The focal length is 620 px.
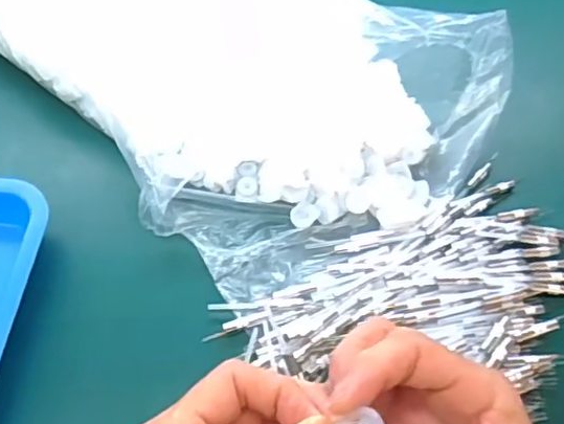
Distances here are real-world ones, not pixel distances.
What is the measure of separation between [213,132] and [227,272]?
0.407 feet

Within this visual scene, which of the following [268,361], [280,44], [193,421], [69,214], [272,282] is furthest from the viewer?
[280,44]

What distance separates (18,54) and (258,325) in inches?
11.40

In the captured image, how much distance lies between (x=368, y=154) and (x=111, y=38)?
0.23 metres

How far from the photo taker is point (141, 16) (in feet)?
1.69

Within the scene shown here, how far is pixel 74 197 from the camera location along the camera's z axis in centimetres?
46.1

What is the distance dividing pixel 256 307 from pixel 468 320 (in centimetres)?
12.9

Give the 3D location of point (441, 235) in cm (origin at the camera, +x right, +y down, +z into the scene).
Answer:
(10.7, 1.5, 42.8)

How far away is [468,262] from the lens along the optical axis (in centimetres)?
41.4

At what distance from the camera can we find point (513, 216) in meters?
0.45

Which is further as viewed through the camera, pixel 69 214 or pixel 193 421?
pixel 69 214

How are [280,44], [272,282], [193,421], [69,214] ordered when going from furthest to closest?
[280,44]
[69,214]
[272,282]
[193,421]

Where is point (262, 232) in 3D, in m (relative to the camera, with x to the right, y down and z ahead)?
(-0.014, 0.014, 0.436)

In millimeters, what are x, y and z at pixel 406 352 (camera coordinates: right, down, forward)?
(49, 55, 249)

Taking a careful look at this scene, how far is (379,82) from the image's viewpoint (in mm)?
500

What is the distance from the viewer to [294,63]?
0.52 metres

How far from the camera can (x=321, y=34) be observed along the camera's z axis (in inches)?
20.36

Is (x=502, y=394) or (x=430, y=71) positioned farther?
(x=430, y=71)

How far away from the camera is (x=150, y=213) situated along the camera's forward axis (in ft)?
1.36

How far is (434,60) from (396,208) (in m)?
0.14

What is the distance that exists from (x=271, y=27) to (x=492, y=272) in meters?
0.27

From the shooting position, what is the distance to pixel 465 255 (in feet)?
1.37

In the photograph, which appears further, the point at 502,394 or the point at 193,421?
the point at 502,394
